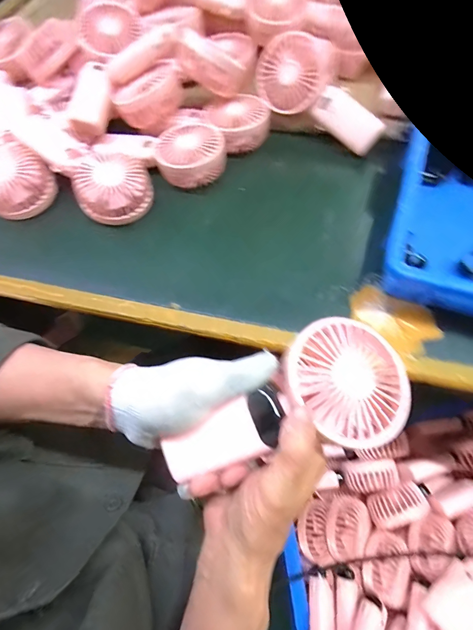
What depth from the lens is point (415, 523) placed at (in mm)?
486

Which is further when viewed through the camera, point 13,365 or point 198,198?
point 198,198

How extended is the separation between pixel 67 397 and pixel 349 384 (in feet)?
0.664

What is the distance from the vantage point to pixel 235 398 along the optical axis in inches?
8.30

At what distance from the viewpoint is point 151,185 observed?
0.405 metres

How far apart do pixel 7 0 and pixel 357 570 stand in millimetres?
1236

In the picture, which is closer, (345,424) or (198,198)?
(345,424)

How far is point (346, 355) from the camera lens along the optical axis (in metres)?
0.222

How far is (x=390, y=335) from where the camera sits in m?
0.319

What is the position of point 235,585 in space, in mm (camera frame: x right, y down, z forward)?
(-1, 172, 200)

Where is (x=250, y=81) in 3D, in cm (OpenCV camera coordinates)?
(2.1, -33.9, 45.9)

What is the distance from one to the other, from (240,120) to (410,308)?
330 millimetres

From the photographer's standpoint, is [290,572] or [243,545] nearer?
[243,545]

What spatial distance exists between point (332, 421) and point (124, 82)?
1.564ft

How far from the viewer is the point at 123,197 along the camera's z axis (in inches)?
15.09

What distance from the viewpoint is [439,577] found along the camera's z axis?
17.36 inches

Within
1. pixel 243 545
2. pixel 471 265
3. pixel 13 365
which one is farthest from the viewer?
pixel 471 265

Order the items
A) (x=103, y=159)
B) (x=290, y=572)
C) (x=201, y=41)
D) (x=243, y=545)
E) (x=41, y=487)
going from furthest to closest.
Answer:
(x=290, y=572) > (x=201, y=41) > (x=103, y=159) > (x=41, y=487) > (x=243, y=545)

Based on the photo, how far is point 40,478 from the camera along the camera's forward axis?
0.973 feet

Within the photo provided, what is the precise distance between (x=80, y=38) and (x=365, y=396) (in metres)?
0.601

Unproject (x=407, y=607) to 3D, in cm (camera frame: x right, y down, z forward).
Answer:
(24.3, 41.4, 44.7)

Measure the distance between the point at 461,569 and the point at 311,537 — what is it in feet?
0.661

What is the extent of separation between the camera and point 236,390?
8.11 inches
